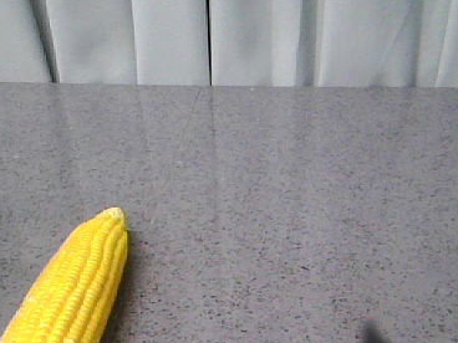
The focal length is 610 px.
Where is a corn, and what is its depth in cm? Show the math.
Location: (56, 327)
Edge pixels: (30, 289), (102, 332)
Apparent size = sqrt((102 - 30)^2 + (332 - 289)^2) = 84 px
Actual size ≈ 4.9 cm
Distance from the camera = focal length * actual size / apparent size = 610 * 4.9 / 84 = 35.6 cm
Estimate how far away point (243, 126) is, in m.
0.649
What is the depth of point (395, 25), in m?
0.693
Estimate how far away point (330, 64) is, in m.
0.723
